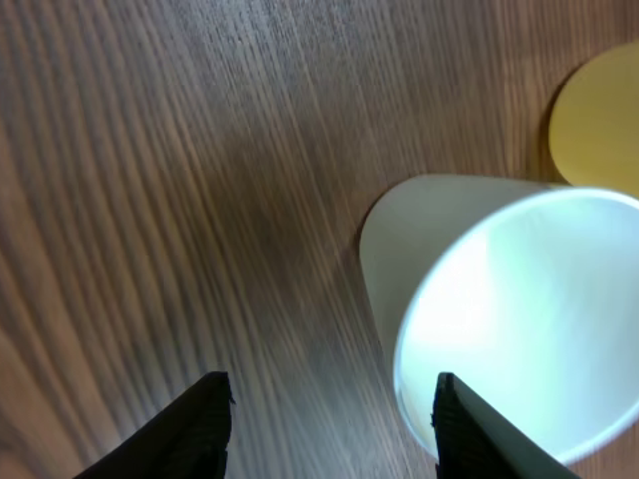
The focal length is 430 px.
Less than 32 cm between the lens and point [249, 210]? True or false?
true
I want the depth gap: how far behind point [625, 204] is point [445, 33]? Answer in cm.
6.6 cm
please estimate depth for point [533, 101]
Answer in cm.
16.8 cm
